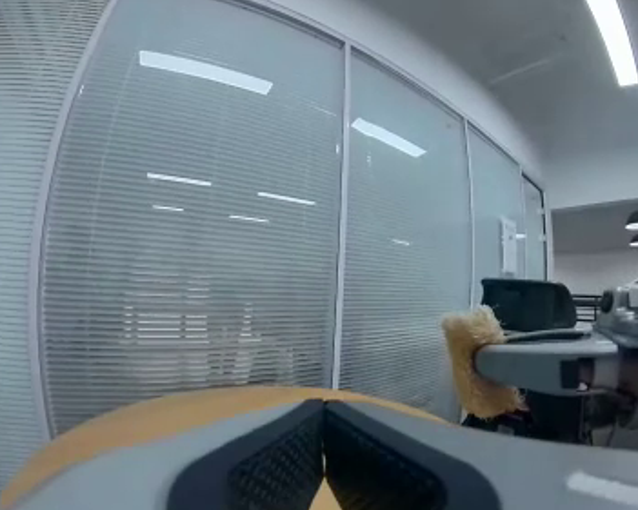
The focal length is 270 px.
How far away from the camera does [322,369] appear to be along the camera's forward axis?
1.135 metres

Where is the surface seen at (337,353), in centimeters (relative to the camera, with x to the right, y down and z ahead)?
(8.0, 43.1, 115.5)

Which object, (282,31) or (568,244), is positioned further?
(568,244)

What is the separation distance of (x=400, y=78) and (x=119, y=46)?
1542 millimetres

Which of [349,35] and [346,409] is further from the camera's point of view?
[349,35]

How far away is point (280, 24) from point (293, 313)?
1.400m

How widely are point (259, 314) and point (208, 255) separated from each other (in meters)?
0.294

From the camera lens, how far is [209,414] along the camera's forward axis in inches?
25.99

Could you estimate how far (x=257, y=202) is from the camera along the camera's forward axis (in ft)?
3.427

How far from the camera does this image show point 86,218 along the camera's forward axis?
0.744 m

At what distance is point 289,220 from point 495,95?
9.309 ft

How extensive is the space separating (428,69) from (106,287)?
2.343m

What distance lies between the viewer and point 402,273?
139.8cm

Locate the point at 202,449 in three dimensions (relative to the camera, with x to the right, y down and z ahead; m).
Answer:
(-0.034, 0.056, 0.065)

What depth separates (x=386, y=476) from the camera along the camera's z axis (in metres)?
0.067

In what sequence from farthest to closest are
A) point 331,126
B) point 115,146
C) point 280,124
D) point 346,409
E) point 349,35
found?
point 349,35, point 331,126, point 280,124, point 115,146, point 346,409

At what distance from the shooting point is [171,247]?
2.890 ft

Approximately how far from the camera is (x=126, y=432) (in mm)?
495

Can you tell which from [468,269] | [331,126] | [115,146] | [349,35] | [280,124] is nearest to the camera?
[115,146]

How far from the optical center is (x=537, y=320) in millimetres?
706

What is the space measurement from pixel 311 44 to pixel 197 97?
0.702m

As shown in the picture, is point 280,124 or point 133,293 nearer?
point 133,293

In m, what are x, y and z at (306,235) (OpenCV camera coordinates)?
(-0.053, -0.084, 1.142)
